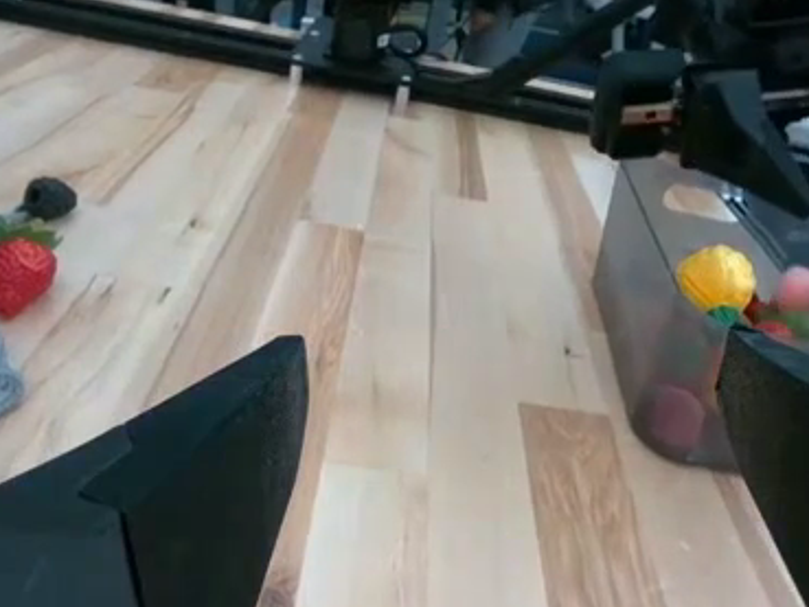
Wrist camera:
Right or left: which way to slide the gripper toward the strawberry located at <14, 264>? Left, no doubt.
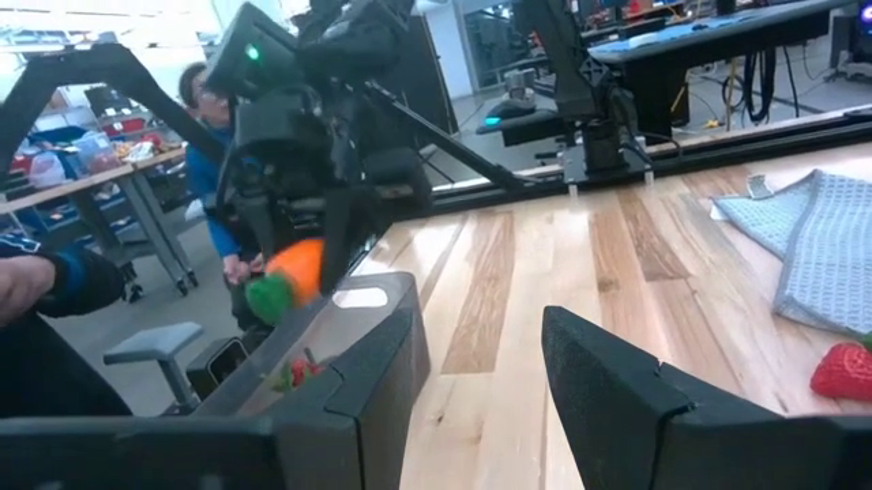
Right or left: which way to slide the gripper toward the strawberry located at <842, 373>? Right, no doubt.
